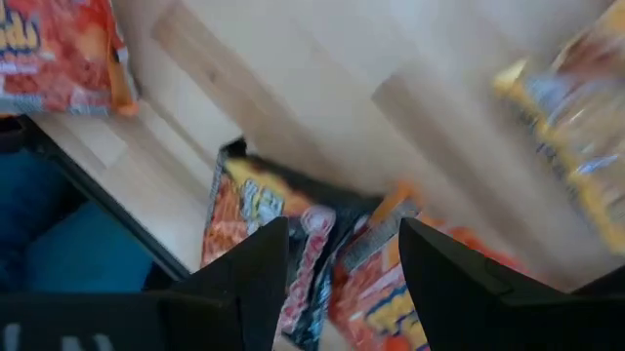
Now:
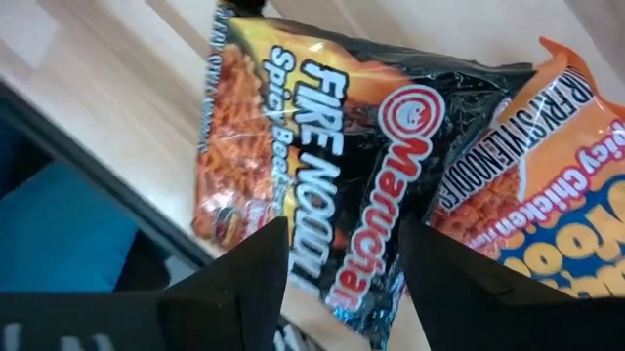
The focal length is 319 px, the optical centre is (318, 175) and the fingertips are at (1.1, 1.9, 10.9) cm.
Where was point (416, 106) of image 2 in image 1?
[320, 217]
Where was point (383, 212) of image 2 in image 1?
[305, 273]
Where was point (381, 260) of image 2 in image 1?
[307, 302]
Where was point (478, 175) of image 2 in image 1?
[365, 253]
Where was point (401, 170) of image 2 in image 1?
[313, 251]
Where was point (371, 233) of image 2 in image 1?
[300, 285]
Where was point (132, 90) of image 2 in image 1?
[165, 182]
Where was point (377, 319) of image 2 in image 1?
[307, 338]
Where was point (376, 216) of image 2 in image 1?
[302, 276]
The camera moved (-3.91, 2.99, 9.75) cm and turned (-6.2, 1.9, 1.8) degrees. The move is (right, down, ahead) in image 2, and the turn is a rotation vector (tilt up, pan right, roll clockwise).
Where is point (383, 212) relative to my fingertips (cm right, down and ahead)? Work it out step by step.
Same point in image 1: (305, 273)
Lens distortion: small
Without the rotation = (305, 273) rotated by (6.2, -1.9, -1.8) degrees = (297, 237)
Disparity in x = 297 - 383 = -86 px
Pixels from centre = 297 - 318 = -21 px
Depth = (focal length × move right - pixels from centre × move ahead) / disparity = (319 × (-3.91) - (-21) × 9.75) / (-86) = (-1247.29 - (-204.75)) / (-86) = -1042.54 / (-86) = 12.1 cm
Right of the camera = (x - centre x) × depth / focal length = (383 - 318) × 12.1 / 319 = 2.5 cm
Down from the camera = (y - centre y) × depth / focal length = (212 - 175) × 12.1 / 319 = 1.4 cm
Offset = (right, down, depth) - fingertips = (2.5, 1.4, 12.1) - (1.1, 1.9, 10.9) = (1.4, -0.5, 1.2) cm
Would closing now pinch that exact spot? maybe
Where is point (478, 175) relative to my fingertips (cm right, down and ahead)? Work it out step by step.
Same point in image 1: (365, 253)
Lens distortion: small
Without the rotation = (365, 253) rotated by (6.2, -1.9, -1.8) degrees = (355, 216)
Disparity in x = 355 - 478 = -123 px
Pixels from centre = 355 - 318 = 37 px
Depth = (focal length × move right - pixels from centre × move ahead) / disparity = (319 × (-3.91) - 37 × 9.75) / (-123) = (-1247.29 - 360.75) / (-123) = -1608.04 / (-123) = 13.1 cm
Right of the camera = (x - centre x) × depth / focal length = (478 - 318) × 13.1 / 319 = 6.6 cm
Down from the camera = (y - centre y) × depth / focal length = (175 - 175) × 13.1 / 319 = 0.0 cm
Offset = (right, down, depth) - fingertips = (6.6, 0.0, 13.1) - (1.1, 1.9, 10.9) = (5.5, -1.9, 2.2) cm
Would closing now pinch that exact spot? no
